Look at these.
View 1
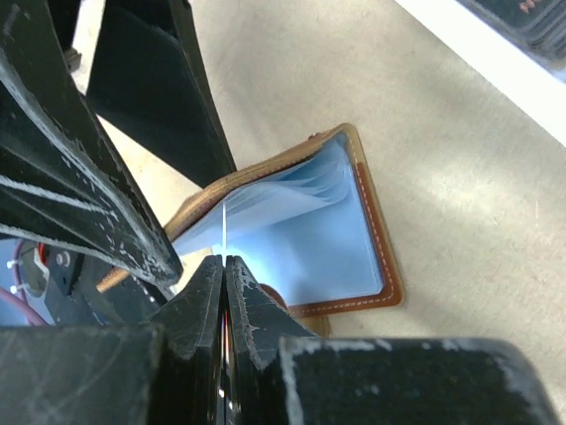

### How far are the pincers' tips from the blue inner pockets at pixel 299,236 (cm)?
6.2

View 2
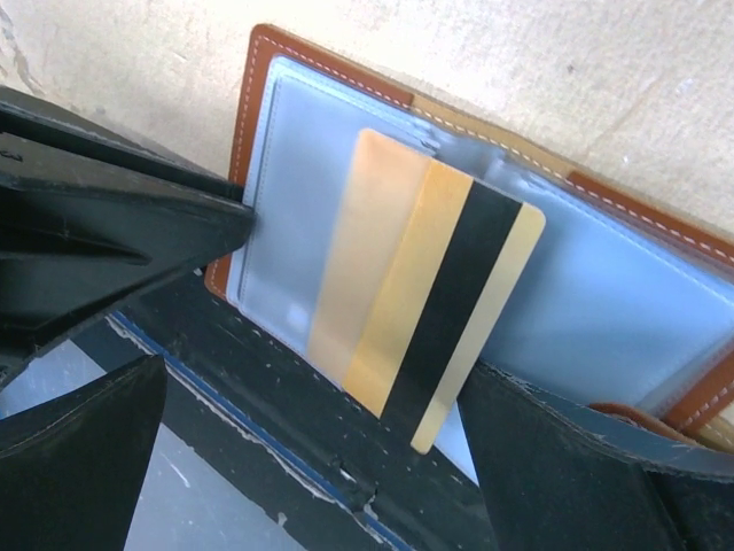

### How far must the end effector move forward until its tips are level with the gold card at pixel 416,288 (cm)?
1.0

